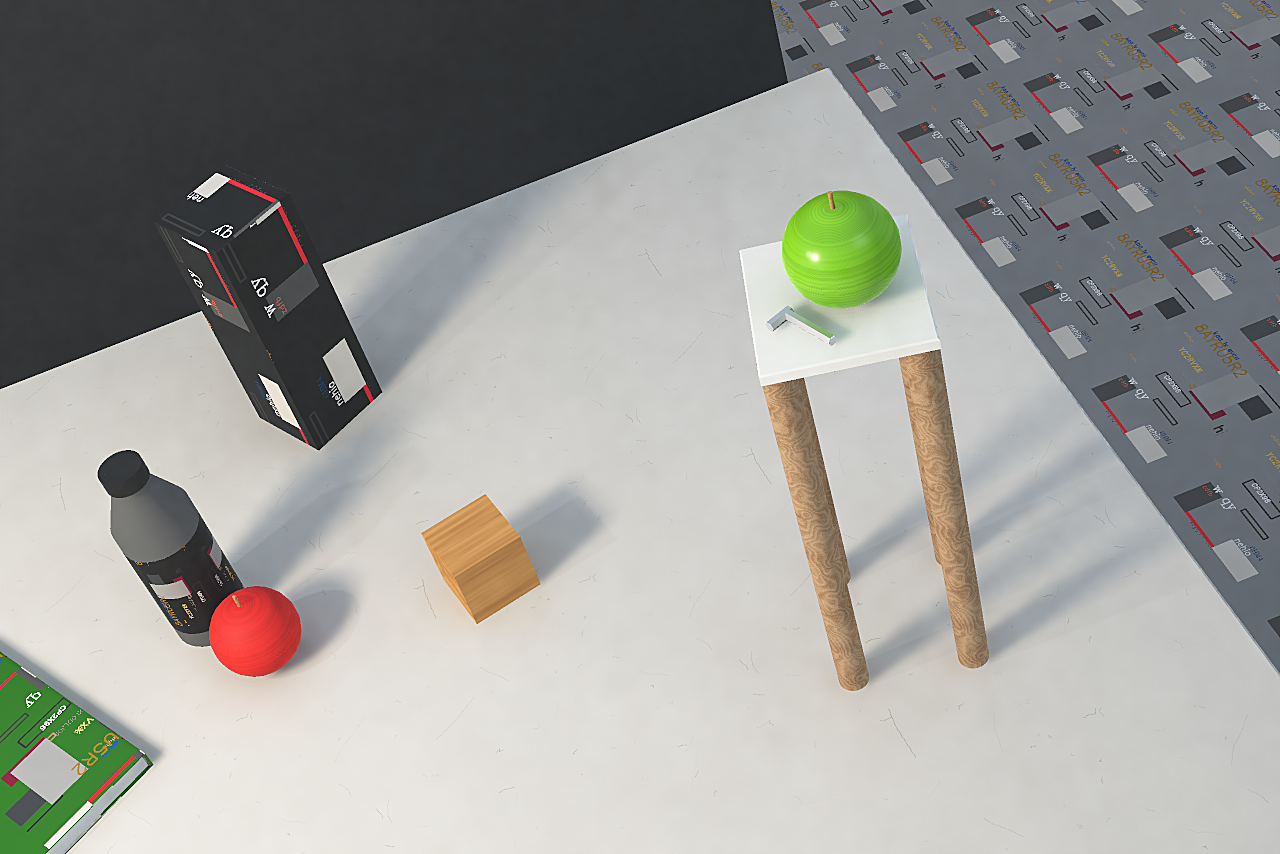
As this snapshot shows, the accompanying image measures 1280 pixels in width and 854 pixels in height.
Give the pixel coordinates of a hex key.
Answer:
[800, 323]

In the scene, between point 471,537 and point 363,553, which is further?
point 363,553

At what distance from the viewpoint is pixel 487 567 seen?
3.985 feet

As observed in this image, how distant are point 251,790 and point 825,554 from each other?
416 millimetres

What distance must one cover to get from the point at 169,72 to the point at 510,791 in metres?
0.783

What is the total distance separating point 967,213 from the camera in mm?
2521

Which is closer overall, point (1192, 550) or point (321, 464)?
point (321, 464)

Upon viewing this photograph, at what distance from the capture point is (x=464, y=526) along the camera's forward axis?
1.233 metres

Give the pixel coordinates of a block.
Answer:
(481,558)

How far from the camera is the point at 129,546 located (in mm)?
1208

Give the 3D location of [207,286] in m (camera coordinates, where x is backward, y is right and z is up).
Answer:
(-1.308, -0.306, 0.099)

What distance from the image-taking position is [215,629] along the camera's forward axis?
1.223 meters

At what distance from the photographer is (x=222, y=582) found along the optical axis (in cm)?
126.0

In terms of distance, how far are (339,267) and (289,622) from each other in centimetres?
41.0

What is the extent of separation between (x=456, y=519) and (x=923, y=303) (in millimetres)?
416

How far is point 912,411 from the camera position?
3.556 ft

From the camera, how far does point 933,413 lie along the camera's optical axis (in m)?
0.965

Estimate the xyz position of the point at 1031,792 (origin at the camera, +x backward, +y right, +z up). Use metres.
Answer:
(-1.057, 0.224, -0.209)

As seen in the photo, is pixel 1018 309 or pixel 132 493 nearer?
pixel 132 493
